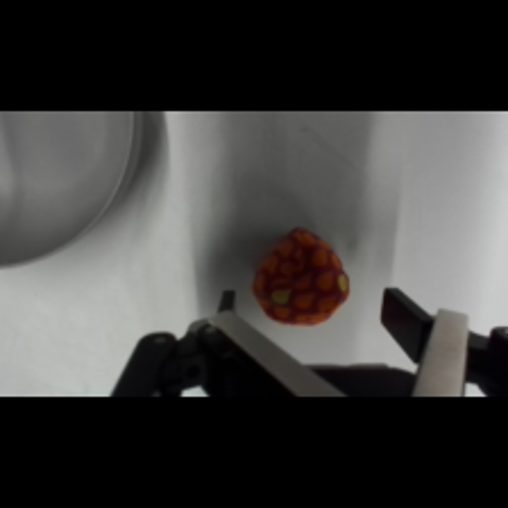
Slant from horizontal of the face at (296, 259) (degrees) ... 32
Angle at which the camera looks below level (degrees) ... 76
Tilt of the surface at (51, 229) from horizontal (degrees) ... 65
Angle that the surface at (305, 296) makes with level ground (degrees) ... 8
